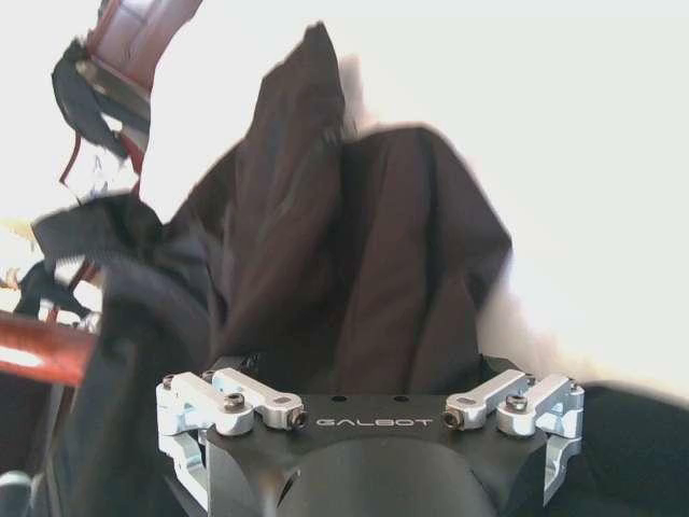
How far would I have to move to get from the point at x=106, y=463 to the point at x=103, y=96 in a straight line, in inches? Roughly 108.4 inches.
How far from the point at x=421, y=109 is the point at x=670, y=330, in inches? Around 8.8 inches.
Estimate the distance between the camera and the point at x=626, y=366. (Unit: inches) Roughly 6.7 inches from the viewpoint.
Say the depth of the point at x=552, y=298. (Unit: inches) I'd estimate 7.8 inches.
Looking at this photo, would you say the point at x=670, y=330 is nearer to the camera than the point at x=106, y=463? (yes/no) Yes.
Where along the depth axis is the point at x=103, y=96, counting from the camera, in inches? It's 97.8 inches away.
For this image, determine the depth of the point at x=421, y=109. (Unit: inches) 12.6 inches or so.
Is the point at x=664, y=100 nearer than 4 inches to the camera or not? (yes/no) No.
